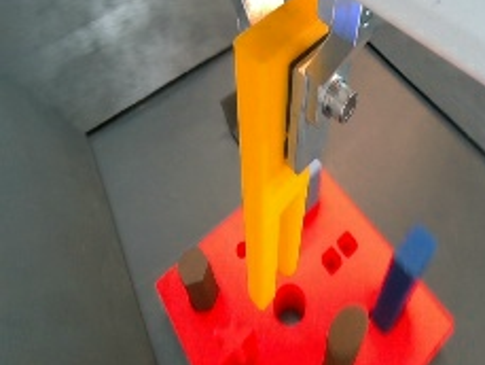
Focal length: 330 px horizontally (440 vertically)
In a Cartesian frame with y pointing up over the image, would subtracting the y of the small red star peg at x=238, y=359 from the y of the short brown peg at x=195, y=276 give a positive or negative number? positive
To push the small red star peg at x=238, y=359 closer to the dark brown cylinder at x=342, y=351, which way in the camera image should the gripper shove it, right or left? right
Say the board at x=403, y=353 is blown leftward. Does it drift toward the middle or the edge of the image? the middle
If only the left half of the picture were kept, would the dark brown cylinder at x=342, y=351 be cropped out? yes
